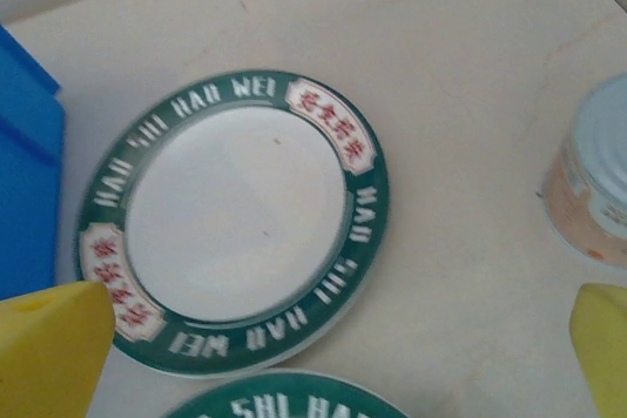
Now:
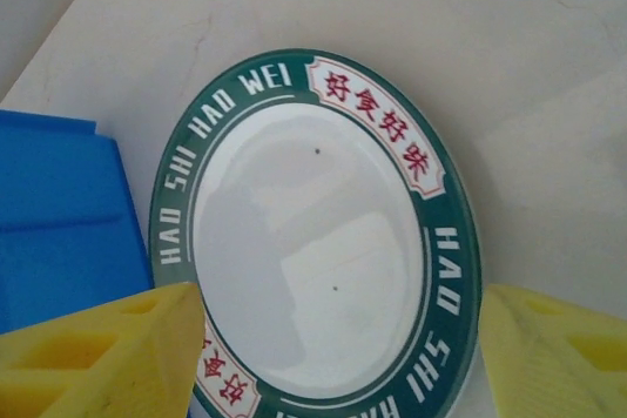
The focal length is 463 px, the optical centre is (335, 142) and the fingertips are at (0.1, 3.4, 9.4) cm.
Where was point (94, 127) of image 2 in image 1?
[56, 90]
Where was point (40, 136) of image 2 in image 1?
[20, 69]
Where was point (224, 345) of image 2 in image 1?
[135, 281]
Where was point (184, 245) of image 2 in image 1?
[125, 194]
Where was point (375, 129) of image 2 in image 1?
[327, 131]
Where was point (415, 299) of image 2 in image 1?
[330, 240]
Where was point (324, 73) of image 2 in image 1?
[302, 90]
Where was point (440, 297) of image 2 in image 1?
[353, 233]
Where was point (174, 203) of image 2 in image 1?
[129, 158]
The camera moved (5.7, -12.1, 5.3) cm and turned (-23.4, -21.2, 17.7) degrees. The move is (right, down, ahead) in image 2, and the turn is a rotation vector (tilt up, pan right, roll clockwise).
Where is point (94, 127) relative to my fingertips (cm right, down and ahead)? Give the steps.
In image 1: (56, 90)
Lens distortion: small
With the camera's turn undone = (56, 90) rotated by (23.4, 21.2, -17.7) degrees = (208, -35)
Disparity in y = -35 - 127 = -162 px
Pixels from centre = -35 - 142 = -177 px
Depth = (focal length * move down - pixels from centre * move ahead) / disparity = (463 * (-12.1) - (-177) * 5.3) / (-162) = (-5602.3 - (-938.1)) / (-162) = -4664.2 / (-162) = 28.8 cm
Right of the camera ≈ -15.2 cm
Down from the camera ≈ -0.9 cm
Offset = (right, down, depth) - fingertips = (-15.2, -0.9, 28.8) - (0.1, 3.4, 9.4) = (-15.3, -4.3, 19.4) cm
Between the fingers? no
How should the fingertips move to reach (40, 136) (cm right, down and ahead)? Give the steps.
In image 1: (20, 69)
Lens distortion: small
With the camera's turn undone = (20, 69) rotated by (23.4, 21.2, -17.7) degrees = (174, -42)
Disparity in y = -42 - 136 = -178 px
Pixels from centre = -42 - 142 = -184 px
Depth = (focal length * move down - pixels from centre * move ahead) / disparity = (463 * (-12.1) - (-184) * 5.3) / (-178) = (-5602.3 - (-975.2)) / (-178) = -4627.1 / (-178) = 26.0 cm
Right of the camera ≈ -16.8 cm
Down from the camera ≈ -0.3 cm
Offset = (right, down, depth) - fingertips = (-16.8, -0.3, 26.0) - (0.1, 3.4, 9.4) = (-16.9, -3.7, 16.6) cm
Between the fingers? no
